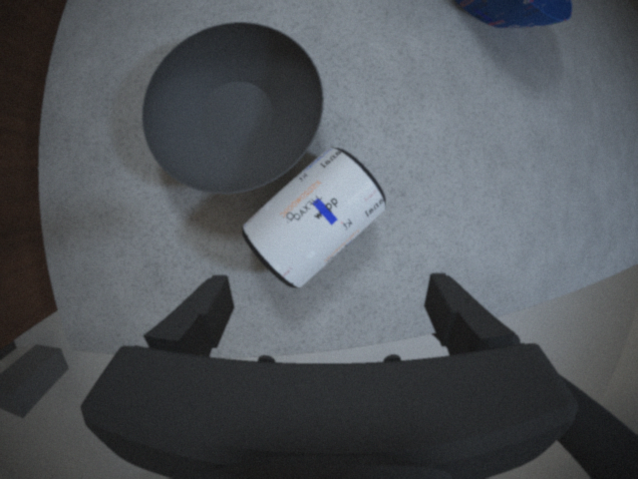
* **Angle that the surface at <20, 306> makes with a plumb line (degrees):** 0
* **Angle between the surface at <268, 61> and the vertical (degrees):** 48
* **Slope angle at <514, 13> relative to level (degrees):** 76
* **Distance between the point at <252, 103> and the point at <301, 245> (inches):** 6.1
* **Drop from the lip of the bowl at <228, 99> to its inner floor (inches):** 1.9
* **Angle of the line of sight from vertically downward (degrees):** 13
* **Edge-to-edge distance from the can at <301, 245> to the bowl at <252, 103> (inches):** 0.4
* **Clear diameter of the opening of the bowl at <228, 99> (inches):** 6.1
